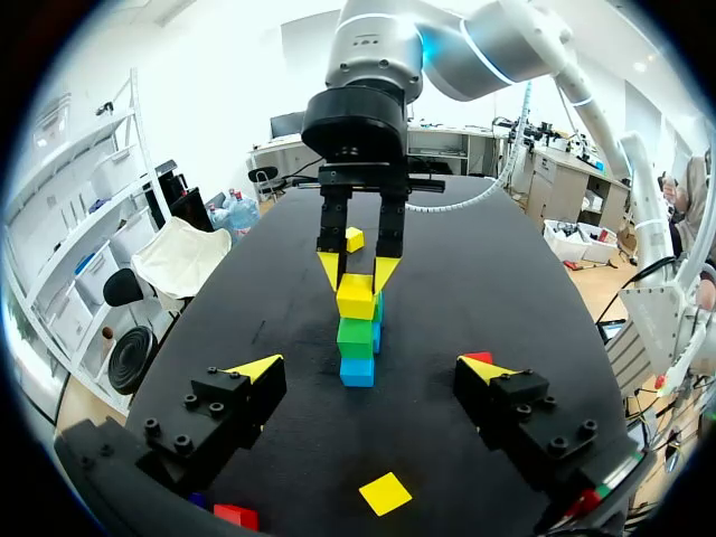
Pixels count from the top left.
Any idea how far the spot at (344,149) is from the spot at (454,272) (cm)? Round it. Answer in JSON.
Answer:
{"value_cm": 27}
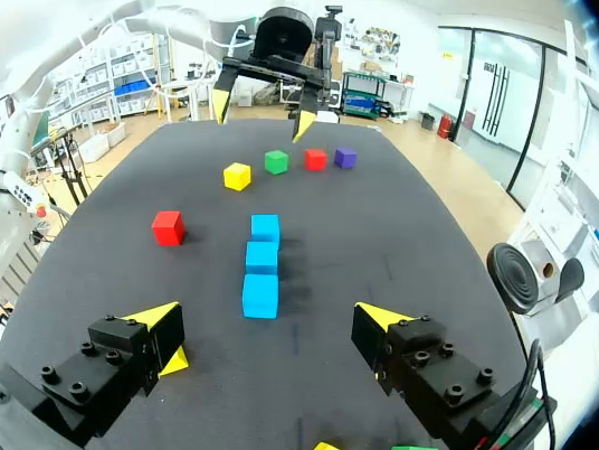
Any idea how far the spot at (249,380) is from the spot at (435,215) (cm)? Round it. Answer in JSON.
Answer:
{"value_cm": 37}
